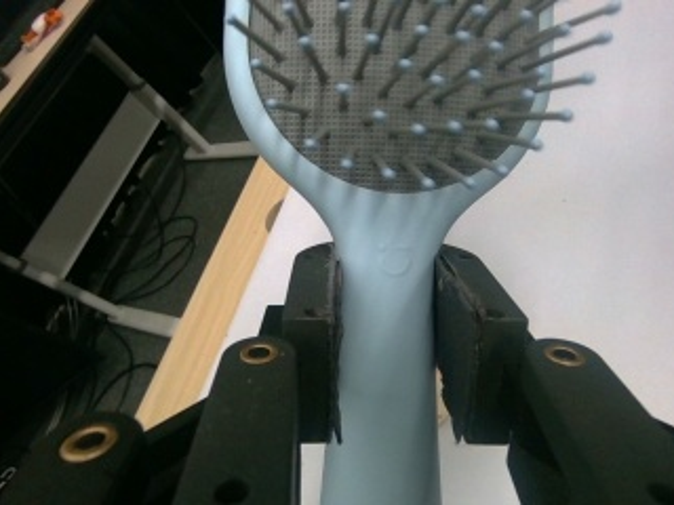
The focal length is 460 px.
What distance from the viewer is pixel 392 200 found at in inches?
3.73

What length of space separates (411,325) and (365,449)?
27 mm

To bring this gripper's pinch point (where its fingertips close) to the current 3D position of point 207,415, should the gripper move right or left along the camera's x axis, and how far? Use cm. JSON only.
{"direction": "left", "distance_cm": 2.8}

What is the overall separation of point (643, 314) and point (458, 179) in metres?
0.257

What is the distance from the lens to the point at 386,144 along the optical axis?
93mm

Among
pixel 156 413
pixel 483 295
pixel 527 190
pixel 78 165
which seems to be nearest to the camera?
pixel 483 295

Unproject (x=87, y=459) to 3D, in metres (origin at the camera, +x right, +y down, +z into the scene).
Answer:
(-0.030, 0.025, 0.054)

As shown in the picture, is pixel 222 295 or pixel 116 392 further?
pixel 116 392

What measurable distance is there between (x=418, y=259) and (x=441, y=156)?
0.022 meters

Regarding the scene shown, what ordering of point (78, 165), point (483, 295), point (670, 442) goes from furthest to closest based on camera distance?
1. point (78, 165)
2. point (483, 295)
3. point (670, 442)

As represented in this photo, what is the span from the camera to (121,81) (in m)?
1.730

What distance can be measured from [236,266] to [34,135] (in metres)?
1.433

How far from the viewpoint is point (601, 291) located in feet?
0.983

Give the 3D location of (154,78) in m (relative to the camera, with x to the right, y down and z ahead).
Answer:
(-0.822, -0.785, 2.067)

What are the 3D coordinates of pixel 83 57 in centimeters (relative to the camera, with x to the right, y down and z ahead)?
(-90.0, -69.2, 162.4)

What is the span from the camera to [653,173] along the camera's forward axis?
0.321 m

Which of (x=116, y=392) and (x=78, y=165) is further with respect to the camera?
(x=78, y=165)

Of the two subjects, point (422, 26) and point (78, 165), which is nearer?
point (422, 26)

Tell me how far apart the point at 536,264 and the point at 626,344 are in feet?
0.258

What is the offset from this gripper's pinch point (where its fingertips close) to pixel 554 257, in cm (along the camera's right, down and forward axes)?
(14.6, -0.4, 21.2)

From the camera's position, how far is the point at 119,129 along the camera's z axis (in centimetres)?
169.5

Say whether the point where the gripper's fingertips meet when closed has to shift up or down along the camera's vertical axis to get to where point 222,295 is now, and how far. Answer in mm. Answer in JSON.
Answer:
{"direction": "down", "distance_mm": 40}

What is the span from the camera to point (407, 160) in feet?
0.306

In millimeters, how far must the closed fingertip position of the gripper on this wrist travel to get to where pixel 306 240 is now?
343

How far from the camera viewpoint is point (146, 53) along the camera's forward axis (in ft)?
6.576

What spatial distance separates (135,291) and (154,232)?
0.889 ft

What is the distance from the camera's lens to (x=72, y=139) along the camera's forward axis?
163.7 centimetres
